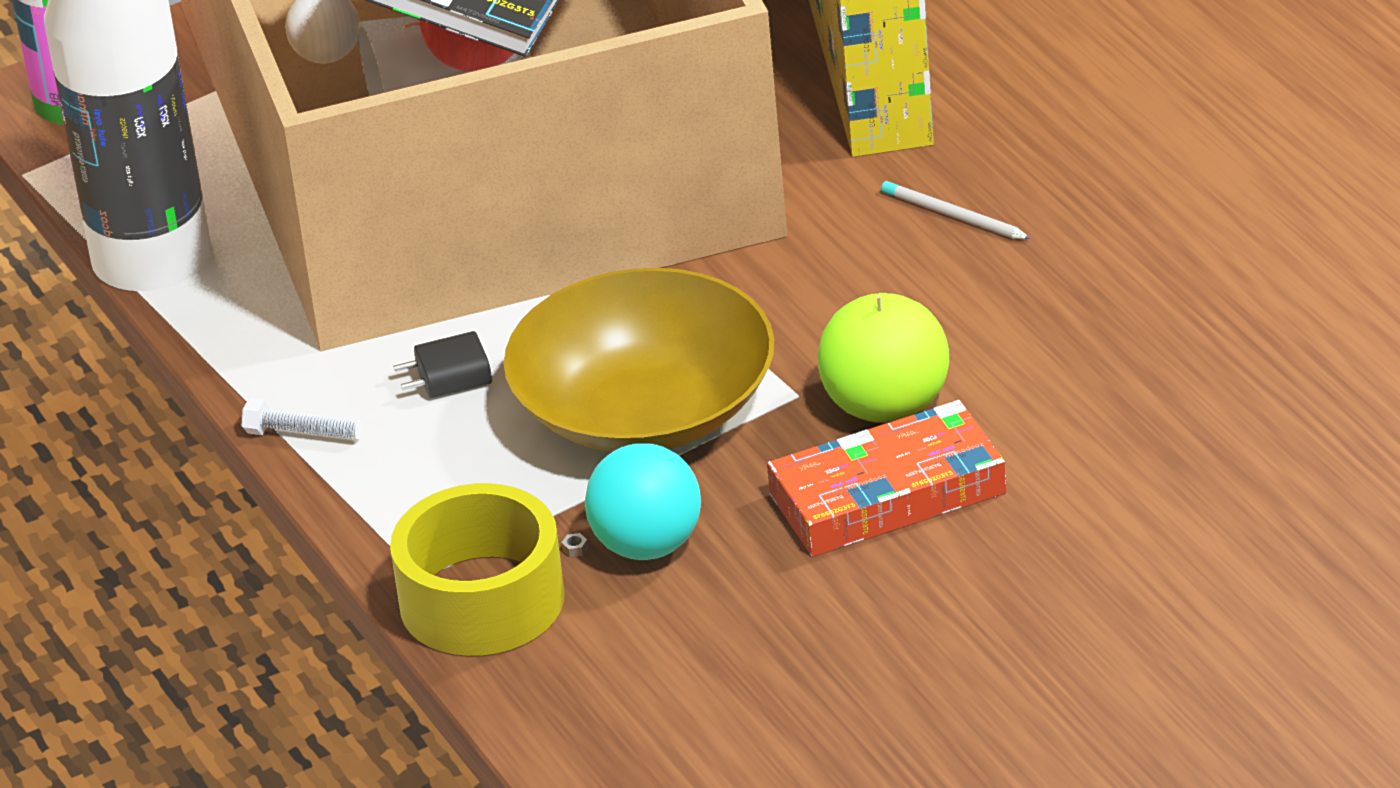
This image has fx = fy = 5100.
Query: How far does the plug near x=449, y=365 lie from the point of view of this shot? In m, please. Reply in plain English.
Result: It's roughly 3.07 m from the lens.
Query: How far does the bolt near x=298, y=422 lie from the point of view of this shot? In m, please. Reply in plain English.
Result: It's roughly 3.05 m from the lens.
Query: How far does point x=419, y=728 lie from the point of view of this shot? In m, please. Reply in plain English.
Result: It's roughly 3.94 m from the lens.
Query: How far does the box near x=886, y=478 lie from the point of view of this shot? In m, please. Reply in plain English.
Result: It's roughly 2.95 m from the lens.
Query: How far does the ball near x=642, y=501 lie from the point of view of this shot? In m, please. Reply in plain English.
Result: It's roughly 2.90 m from the lens.
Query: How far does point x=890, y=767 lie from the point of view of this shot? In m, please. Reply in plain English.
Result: It's roughly 2.79 m from the lens.
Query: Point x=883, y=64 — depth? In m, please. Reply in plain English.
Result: Estimated at 3.19 m.
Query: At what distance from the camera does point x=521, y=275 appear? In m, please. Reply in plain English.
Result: Its depth is about 3.13 m.
